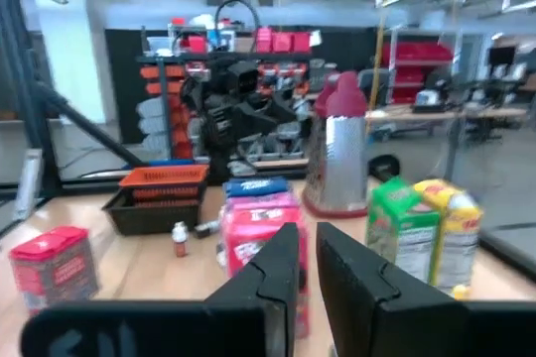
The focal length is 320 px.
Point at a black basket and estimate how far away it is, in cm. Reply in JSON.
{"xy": [147, 216], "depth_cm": 50.0}
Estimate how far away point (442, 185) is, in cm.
33.9
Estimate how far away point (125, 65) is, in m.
4.276
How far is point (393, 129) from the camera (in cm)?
469.1
